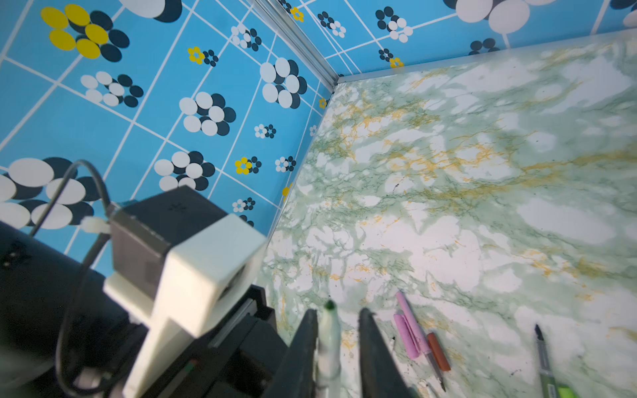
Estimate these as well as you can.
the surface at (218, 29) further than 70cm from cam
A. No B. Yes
A
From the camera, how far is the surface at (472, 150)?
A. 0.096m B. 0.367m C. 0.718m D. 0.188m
B
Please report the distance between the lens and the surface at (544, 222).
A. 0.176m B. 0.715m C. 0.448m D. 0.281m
D
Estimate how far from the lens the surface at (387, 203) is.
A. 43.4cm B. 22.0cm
A
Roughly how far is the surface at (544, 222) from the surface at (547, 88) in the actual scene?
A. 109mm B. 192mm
B
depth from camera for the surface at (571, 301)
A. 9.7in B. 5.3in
A
